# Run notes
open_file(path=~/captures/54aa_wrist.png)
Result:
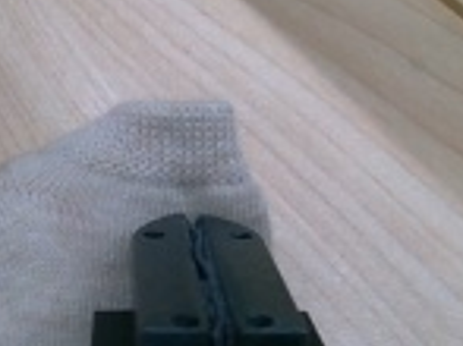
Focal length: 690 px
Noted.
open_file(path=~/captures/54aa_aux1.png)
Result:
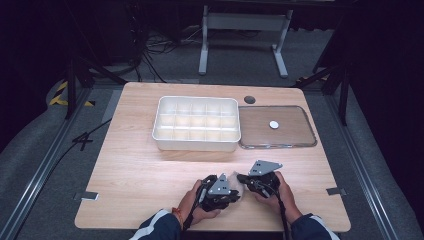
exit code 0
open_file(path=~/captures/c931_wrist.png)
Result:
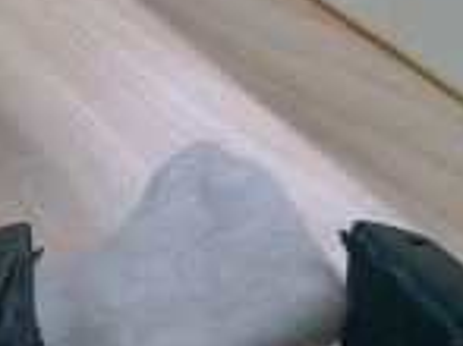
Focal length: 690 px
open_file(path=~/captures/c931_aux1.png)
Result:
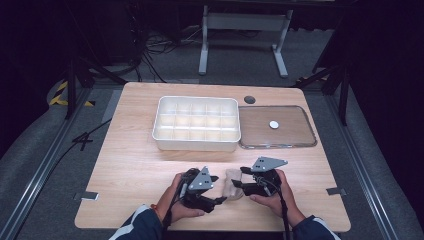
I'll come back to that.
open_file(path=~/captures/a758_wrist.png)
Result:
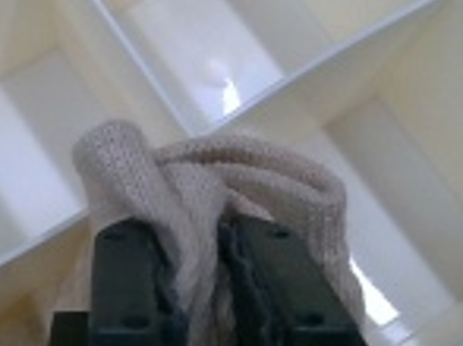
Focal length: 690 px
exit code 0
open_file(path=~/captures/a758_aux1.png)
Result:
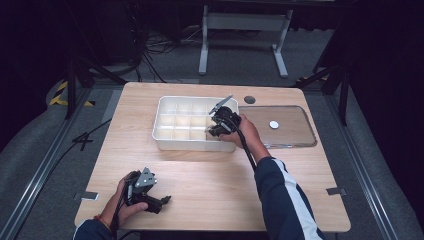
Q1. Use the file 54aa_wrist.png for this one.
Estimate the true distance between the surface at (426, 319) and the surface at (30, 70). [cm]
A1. 9.6cm.

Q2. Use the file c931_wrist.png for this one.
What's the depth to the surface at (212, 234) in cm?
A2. 10.6cm.

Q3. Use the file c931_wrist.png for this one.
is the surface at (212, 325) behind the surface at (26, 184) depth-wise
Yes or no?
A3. No.

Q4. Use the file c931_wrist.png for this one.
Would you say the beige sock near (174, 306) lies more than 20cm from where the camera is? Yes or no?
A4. No.

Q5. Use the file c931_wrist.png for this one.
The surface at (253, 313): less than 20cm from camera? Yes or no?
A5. Yes.

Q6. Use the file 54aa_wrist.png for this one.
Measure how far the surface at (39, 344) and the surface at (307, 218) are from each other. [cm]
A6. 6.6cm.

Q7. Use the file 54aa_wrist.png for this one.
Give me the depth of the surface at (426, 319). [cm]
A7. 13.0cm.

